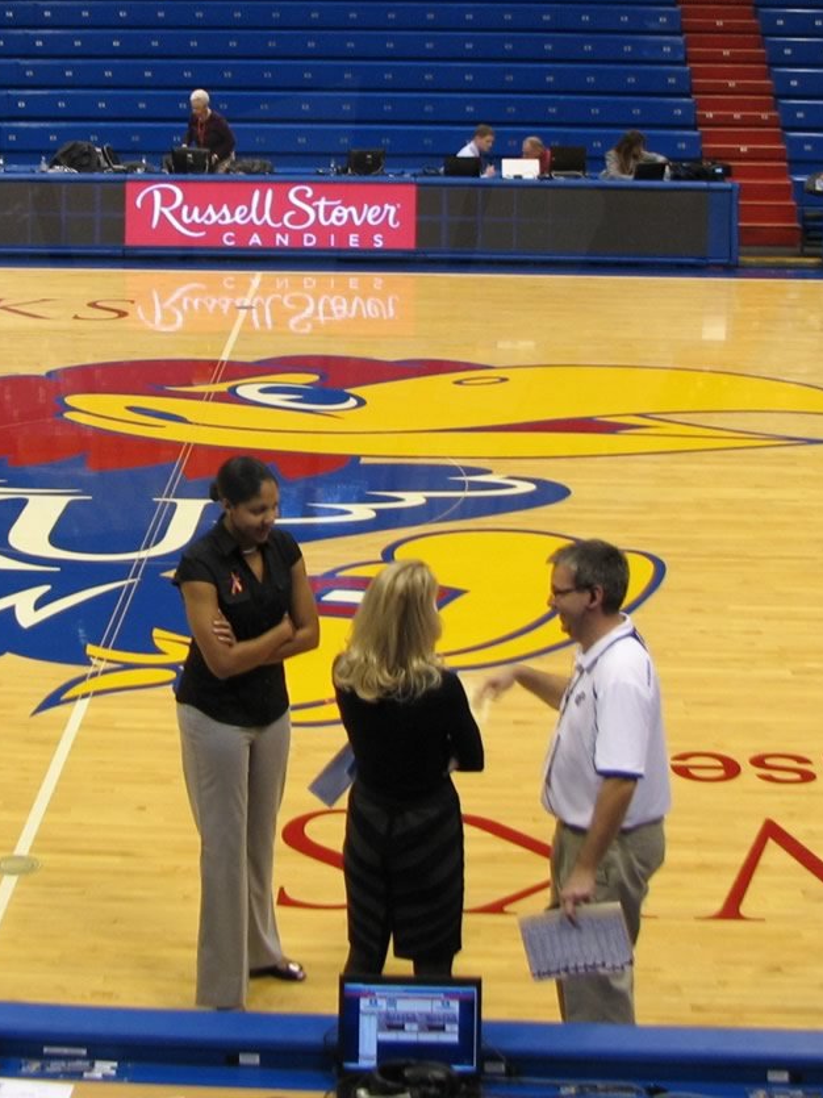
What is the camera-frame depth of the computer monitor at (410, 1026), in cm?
422.3
